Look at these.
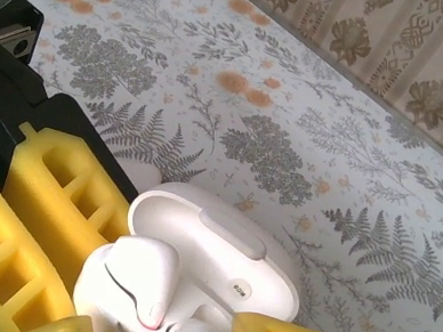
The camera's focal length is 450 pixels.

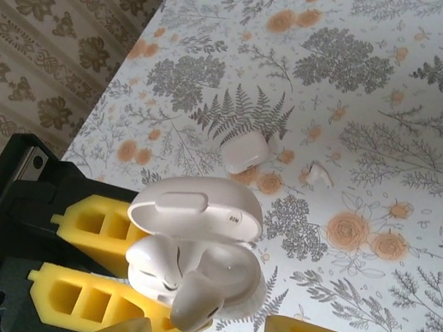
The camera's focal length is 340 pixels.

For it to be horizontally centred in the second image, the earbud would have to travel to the right.
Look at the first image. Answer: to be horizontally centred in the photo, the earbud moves right.
